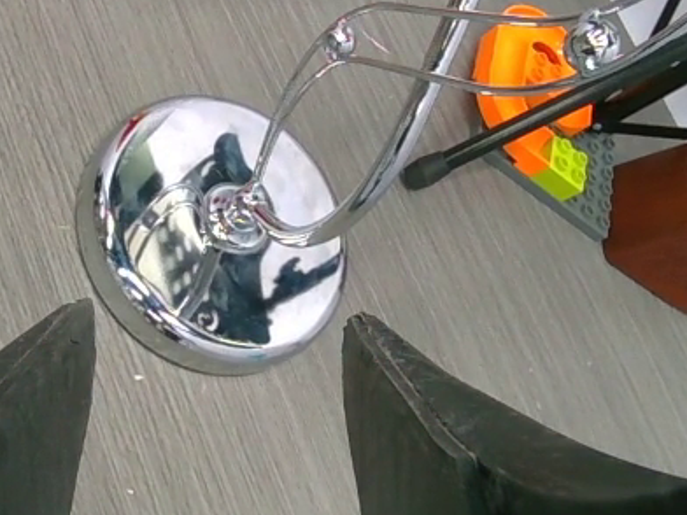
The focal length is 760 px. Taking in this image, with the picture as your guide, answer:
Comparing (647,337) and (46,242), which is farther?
(647,337)

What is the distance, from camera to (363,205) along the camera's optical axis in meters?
0.284

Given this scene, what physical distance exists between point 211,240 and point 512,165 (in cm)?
26.3

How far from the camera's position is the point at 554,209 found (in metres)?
0.568

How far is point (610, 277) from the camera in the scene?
582mm

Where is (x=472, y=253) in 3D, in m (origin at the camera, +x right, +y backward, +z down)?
(0.080, -0.503, -0.003)

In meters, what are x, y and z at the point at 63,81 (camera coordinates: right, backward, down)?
(-0.142, -0.365, -0.089)

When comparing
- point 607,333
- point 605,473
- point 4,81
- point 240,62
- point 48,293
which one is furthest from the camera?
point 607,333

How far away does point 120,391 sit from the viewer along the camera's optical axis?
0.330m

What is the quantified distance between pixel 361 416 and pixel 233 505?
0.242 metres

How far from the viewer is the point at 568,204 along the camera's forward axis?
56.7 centimetres

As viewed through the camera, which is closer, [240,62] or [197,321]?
[197,321]

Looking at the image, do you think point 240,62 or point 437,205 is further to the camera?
point 437,205

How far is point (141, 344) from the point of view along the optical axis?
0.344 meters

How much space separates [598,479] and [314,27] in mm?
453

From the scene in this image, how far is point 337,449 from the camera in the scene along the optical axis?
39.0 cm

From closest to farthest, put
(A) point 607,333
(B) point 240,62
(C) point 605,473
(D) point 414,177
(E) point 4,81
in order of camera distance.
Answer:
(C) point 605,473
(E) point 4,81
(B) point 240,62
(D) point 414,177
(A) point 607,333

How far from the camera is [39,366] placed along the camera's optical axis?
0.103m

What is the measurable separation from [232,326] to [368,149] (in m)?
0.175

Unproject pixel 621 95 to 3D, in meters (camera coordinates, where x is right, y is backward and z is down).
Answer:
(0.202, -0.593, -0.120)

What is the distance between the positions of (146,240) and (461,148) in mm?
219

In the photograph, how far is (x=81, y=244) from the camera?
1.109ft
